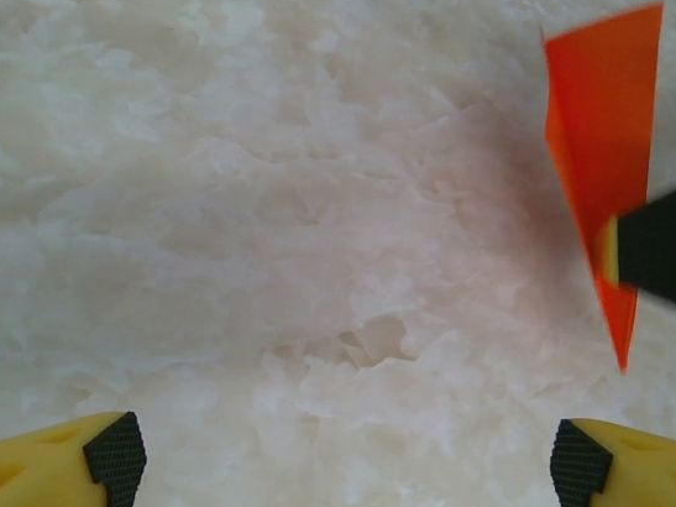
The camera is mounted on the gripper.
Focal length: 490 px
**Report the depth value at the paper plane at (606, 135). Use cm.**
27.6 centimetres

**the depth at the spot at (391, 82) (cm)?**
33.9 centimetres

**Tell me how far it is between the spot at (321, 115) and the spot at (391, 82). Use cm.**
6.3 centimetres

